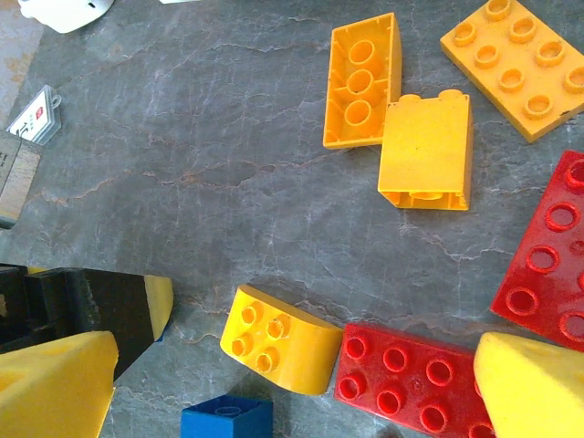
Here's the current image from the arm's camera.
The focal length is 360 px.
Moving a pointer rightward across the image, is the legos at (424,151) reached after the white tag at (35,114)?
yes

If the camera may only move in a straight line, which of the white tag at (35,114) or the legos at (424,151) is the shorter trip to bump?
the legos

Which would a tape measure from the camera show a smaller reading for, the white tag at (35,114) or the legos at (424,151)?
the legos

Would tapping the white tag at (35,114) from the left move it closer to the middle of the image?
yes

Taking rightward in the camera view as positive, is the sideways position of the legos at (424,151) minus that of the gripper negative or positive?
positive

